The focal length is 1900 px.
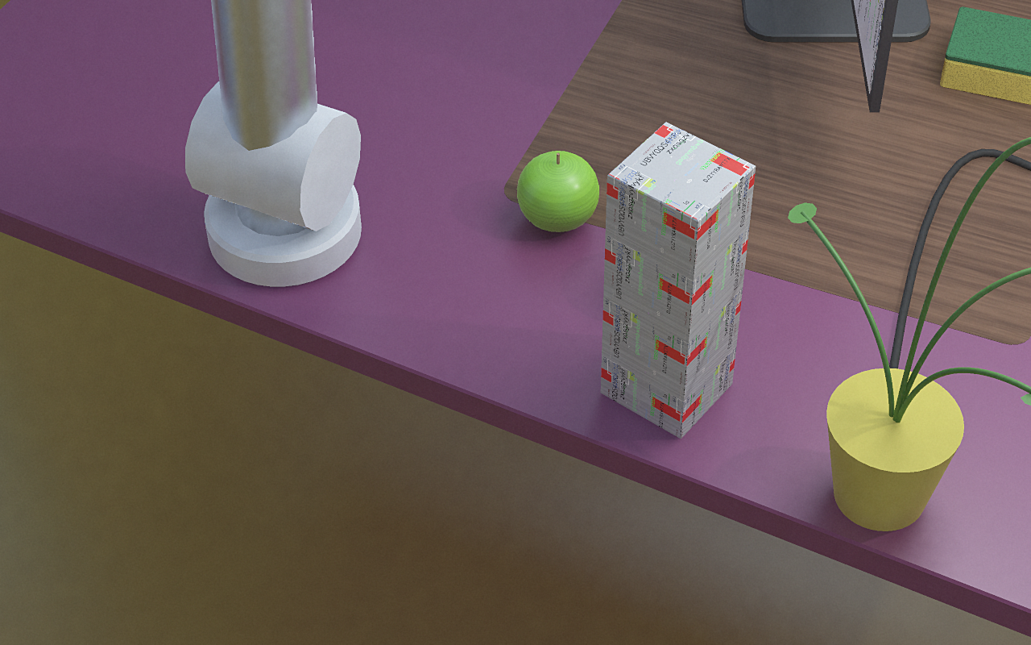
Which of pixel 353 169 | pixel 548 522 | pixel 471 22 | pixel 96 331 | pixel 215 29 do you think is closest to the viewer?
pixel 215 29

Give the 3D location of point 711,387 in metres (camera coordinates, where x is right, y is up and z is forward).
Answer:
(0.146, -0.048, 1.418)

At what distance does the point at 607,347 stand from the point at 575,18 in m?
0.464

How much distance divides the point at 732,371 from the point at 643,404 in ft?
0.248

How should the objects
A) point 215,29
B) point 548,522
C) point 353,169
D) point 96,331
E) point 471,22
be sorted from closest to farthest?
1. point 215,29
2. point 353,169
3. point 471,22
4. point 548,522
5. point 96,331

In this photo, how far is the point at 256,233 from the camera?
1.521 m

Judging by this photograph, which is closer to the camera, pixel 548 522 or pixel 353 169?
pixel 353 169

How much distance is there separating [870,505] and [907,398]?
87mm

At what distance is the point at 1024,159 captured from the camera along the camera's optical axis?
5.317 ft

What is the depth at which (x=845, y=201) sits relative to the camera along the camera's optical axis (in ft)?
5.209

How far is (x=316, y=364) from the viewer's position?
7.664 ft

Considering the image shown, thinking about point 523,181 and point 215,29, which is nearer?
point 215,29

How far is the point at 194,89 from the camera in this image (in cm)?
169.8

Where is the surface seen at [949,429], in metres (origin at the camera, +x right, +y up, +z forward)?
(0.299, -0.074, 1.310)

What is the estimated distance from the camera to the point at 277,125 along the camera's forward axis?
4.728 feet

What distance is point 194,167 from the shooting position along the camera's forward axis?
148.3 cm

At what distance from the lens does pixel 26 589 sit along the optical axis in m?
2.113

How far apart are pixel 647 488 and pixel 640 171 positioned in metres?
0.963

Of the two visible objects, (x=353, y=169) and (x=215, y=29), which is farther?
(x=353, y=169)

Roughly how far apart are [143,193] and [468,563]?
69.7 cm

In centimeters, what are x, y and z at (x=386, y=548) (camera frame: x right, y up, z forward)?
(-14.6, -25.5, 214.5)

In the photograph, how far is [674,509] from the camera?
7.143 feet

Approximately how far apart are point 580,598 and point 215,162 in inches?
32.12
